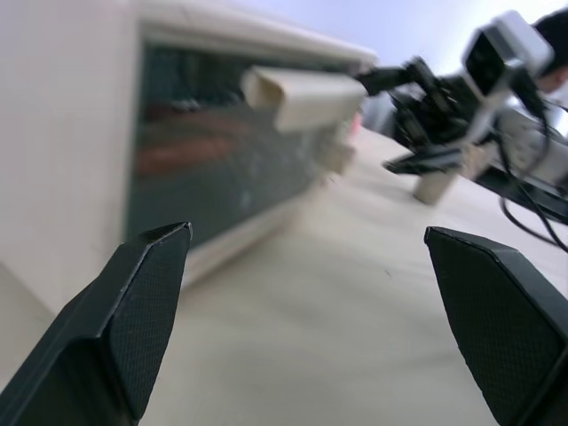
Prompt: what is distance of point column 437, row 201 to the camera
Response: ~56.8 centimeters

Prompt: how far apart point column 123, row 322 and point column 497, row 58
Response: ~29.9 centimeters

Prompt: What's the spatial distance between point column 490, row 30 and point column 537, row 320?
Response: ~27.3 centimeters

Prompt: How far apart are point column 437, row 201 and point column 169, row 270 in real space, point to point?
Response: ~56.1 centimeters

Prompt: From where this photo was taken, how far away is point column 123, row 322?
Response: ~6.1 centimeters

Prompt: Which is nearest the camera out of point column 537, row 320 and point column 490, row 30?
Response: point column 537, row 320

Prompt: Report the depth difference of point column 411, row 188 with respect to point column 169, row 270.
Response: ~50.6 centimeters

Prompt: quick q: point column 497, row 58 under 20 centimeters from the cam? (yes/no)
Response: no

